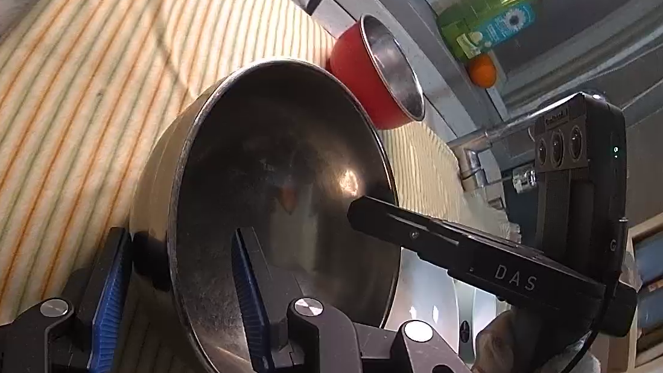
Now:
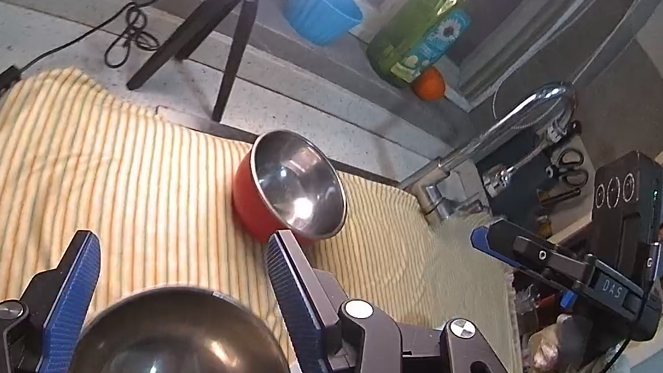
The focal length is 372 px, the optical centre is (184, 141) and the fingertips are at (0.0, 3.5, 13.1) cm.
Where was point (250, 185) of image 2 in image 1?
[357, 47]
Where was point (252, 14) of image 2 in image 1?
out of view
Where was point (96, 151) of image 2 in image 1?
out of view
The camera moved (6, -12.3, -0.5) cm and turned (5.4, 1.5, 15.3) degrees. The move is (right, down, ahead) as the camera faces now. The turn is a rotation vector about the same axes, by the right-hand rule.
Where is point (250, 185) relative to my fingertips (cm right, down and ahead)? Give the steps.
In image 1: (357, 47)
Lens distortion: too large to triangulate
Depth by eye ≈ 29.0 cm
Right of the camera = (x - centre x) · depth / focal length = (250 - 184) · 29.0 / 372 = 5.1 cm
Down from the camera = (y - centre y) · depth / focal length = (185 - 141) · 29.0 / 372 = 3.4 cm
From the fingertips = (right, down, depth) - fingertips = (5.1, 3.4, 29.0) - (0.0, 3.5, 13.1) = (5.1, -0.1, 15.9) cm
Between the fingers? no
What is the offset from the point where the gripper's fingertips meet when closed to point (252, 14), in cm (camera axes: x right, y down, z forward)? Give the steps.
In image 1: out of view, so can't triangulate
Depth by eye ≈ 33.3 cm
Right of the camera ≈ 6.4 cm
Down from the camera ≈ -12.0 cm
From the fingertips = (right, down, depth) - fingertips = (6.4, -12.0, 33.3) - (0.0, 3.5, 13.1) = (6.4, -15.5, 20.2) cm
Between the fingers? no
